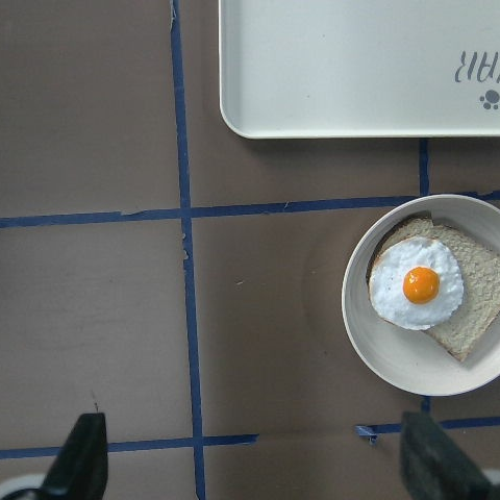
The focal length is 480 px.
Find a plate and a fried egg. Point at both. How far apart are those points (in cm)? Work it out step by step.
Plate: at (407, 358), depth ≈ 49.4 cm
Fried egg: at (416, 283), depth ≈ 45.6 cm
Difference across the image ≈ 7.9 cm
Depth difference = 49.4 - 45.6 = 3.8 cm
Straight-line distance = sqrt(difference across the image^2 + depth difference^2) = sqrt(7.9^2 + 3.8^2) = 8.8 cm
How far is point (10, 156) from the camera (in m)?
0.474
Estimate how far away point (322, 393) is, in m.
0.503
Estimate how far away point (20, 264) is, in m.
0.484
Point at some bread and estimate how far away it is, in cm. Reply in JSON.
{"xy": [493, 278], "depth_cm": 47.2}
